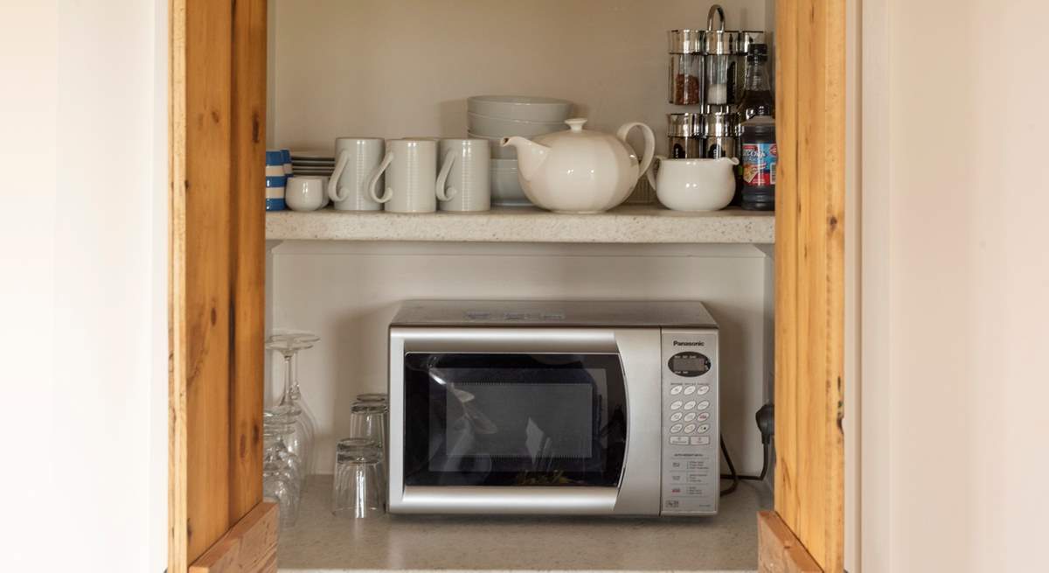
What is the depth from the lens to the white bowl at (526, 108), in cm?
183.6
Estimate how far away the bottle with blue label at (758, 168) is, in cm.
173.6
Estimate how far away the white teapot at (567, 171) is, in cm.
169.0
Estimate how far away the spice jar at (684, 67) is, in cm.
192.8
